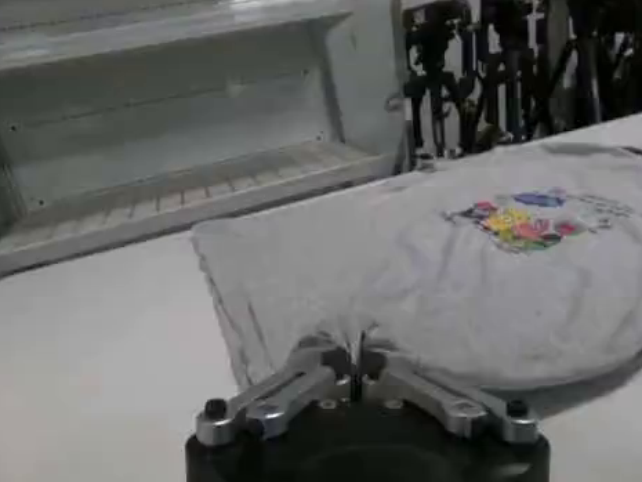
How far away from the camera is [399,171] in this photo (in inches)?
41.73

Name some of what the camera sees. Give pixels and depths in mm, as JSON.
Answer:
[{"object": "fabric", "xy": [367, 285], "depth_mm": 399}]

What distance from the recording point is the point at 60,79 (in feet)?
3.850

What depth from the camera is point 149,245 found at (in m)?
0.606

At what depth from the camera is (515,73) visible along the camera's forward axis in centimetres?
132.0

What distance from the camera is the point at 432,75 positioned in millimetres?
1236

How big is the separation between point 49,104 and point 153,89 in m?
0.264

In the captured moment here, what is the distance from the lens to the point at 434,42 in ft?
3.946

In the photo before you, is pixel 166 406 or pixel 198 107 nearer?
pixel 166 406

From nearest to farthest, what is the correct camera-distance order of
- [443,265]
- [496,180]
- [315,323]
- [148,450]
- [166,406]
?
[148,450]
[166,406]
[315,323]
[443,265]
[496,180]

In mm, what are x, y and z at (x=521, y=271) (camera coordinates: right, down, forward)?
(165, 25, 373)

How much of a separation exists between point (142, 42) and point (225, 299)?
68.1 cm

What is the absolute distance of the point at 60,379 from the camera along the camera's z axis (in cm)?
34.9

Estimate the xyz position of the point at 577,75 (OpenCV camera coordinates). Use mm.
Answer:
(807, -519, 1420)

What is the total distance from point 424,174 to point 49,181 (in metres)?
1.045

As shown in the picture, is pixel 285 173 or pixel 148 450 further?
pixel 285 173

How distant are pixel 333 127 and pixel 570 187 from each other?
963 mm

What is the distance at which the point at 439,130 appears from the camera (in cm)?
122.7
